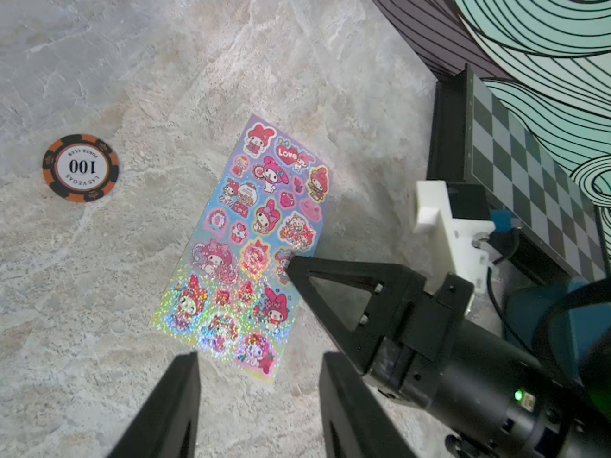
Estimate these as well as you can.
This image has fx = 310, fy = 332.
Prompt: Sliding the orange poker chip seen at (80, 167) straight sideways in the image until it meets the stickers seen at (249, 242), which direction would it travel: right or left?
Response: right

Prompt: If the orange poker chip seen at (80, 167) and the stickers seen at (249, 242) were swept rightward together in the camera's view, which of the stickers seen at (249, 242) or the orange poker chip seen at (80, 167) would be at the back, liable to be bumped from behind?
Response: the orange poker chip

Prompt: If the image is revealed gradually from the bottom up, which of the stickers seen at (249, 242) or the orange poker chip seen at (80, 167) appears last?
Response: the orange poker chip

